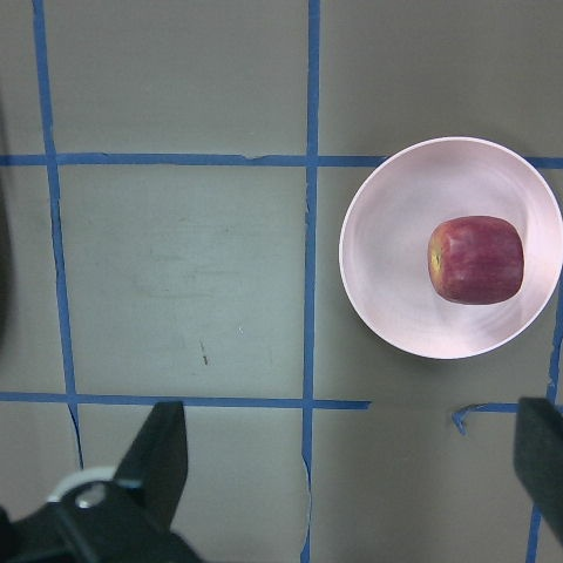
On which side, left or right, of the fingers is the apple?
A) right
B) left
A
How far to go forward till I'm level with the apple?
A) 28 cm
B) 59 cm
A
How much more must the gripper move forward for its fingers to be level with the bowl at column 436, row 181?
A) 73 cm
B) 35 cm
C) 154 cm
D) 17 cm
B
Looking through the wrist camera, do I go up or down to face the bowl head-on?
A) down
B) up
B
can u tell if the bowl is left or right of gripper
A) left
B) right
B
